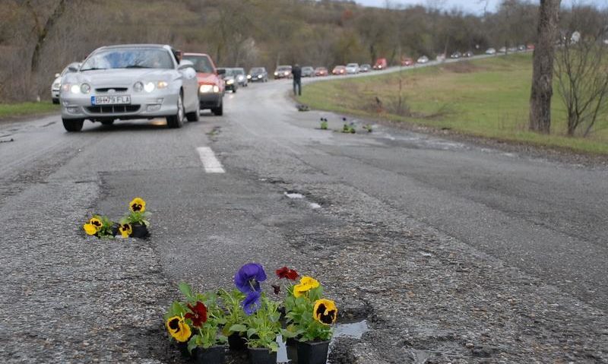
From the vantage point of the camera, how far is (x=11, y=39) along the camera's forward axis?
28.6m

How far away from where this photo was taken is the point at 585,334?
2.69 m

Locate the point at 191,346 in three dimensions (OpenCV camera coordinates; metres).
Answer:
(-0.38, 0.56, 2.33)

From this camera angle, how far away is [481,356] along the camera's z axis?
2.47 meters

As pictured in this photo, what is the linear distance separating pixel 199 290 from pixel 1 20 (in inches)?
1034

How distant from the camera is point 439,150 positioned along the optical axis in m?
10.8

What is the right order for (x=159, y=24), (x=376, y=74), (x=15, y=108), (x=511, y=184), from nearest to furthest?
(x=511, y=184) < (x=15, y=108) < (x=159, y=24) < (x=376, y=74)

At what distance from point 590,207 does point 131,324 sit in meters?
4.31

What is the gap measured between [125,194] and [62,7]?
26.8 metres

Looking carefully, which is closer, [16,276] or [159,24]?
[16,276]

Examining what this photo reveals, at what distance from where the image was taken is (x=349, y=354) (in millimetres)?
2480

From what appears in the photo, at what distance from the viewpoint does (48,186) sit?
6.09 meters

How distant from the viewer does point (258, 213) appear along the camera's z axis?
5.02m

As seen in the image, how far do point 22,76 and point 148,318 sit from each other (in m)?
28.1

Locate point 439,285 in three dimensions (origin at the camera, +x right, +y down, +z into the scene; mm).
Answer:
(662, 505, 3311)

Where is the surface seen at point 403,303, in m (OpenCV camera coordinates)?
(0.44, 0.54, 3.03)

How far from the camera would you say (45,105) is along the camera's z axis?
25.8 metres

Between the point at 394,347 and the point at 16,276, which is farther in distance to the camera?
the point at 16,276

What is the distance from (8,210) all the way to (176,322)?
3.19 m

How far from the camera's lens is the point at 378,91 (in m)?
54.0

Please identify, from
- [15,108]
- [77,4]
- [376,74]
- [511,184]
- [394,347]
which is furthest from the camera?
[376,74]

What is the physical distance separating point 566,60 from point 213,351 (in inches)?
677
